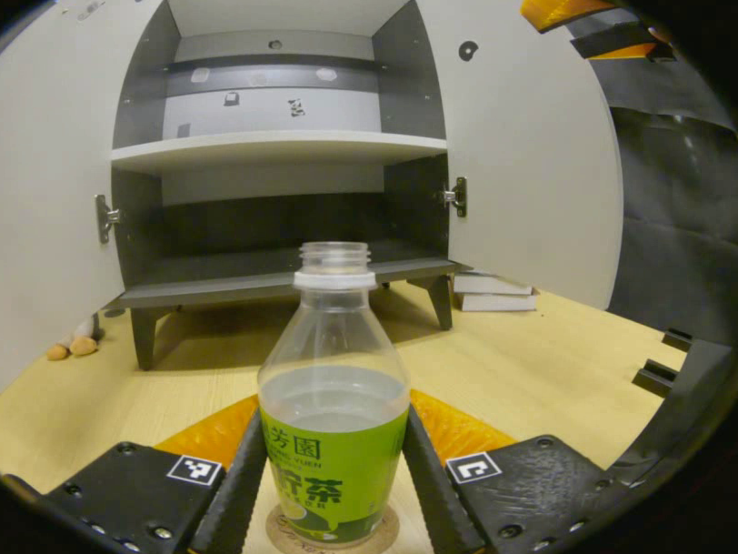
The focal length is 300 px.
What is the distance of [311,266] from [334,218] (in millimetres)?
504

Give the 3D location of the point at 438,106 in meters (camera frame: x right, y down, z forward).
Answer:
(0.116, -0.294, 0.369)

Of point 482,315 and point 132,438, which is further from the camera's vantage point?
point 482,315

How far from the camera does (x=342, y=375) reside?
95mm

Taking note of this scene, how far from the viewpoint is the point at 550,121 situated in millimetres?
205

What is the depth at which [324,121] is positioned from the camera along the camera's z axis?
54.1 cm

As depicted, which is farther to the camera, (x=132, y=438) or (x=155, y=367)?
(x=155, y=367)

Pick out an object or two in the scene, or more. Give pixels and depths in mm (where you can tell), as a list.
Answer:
- bottle (333, 406): 89 mm
- round coaster (331, 552)

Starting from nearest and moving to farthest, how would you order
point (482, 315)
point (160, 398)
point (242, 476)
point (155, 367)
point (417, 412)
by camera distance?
point (242, 476) → point (417, 412) → point (160, 398) → point (155, 367) → point (482, 315)

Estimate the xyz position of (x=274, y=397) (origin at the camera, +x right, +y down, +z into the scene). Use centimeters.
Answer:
(-3.3, 5.1, 9.4)

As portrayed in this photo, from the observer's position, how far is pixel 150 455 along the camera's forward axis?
2.27 inches

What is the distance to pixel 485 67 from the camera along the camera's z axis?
24.7 centimetres

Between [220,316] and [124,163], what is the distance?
0.35 metres

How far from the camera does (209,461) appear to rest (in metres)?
0.07

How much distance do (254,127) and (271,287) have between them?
41.9 centimetres

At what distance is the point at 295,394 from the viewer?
92mm

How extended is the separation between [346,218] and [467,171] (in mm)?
313

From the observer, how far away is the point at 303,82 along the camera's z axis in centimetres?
48.9
